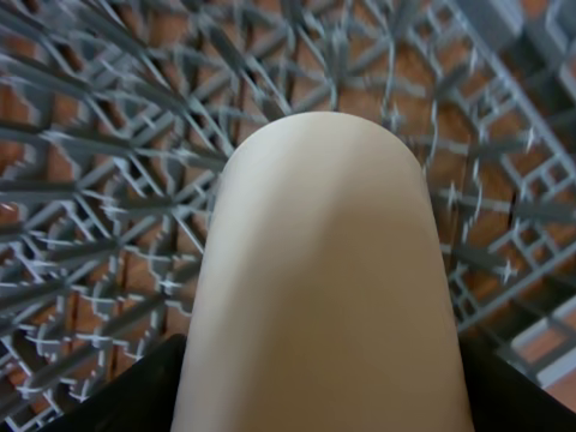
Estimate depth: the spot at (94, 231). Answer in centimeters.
31.0 centimeters.

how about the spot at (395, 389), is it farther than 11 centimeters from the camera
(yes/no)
No.

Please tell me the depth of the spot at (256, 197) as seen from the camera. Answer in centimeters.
9.0 centimeters.

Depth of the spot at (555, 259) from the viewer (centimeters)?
27.2 centimeters.

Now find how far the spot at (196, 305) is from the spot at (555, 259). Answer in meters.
0.285 meters.

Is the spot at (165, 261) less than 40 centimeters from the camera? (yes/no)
Yes.

